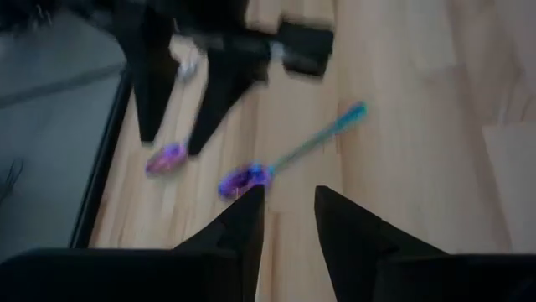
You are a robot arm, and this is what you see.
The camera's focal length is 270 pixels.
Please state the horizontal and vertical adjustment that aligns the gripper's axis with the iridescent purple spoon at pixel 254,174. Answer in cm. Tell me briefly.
Move 3.1 cm to the left and 8.6 cm down.
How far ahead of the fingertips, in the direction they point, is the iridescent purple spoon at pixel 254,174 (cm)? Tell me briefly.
21.4 cm ahead.
